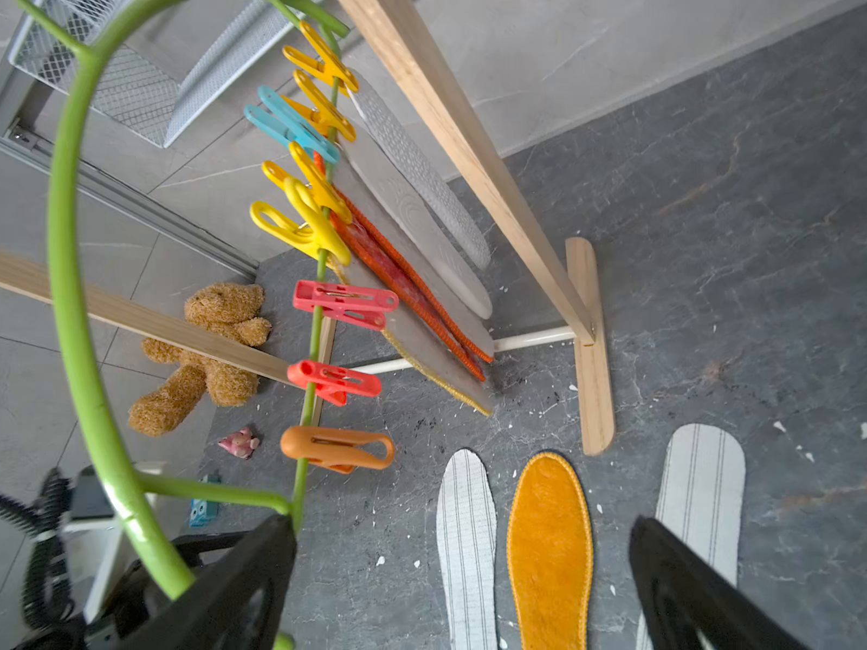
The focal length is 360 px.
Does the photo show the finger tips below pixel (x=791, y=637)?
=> No.
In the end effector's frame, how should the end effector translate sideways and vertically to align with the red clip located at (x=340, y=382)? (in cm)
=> 6.9 centimetres left, then 2.4 centimetres down.
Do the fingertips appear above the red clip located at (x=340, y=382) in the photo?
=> No.
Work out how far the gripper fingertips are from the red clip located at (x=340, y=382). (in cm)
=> 12.2 centimetres.
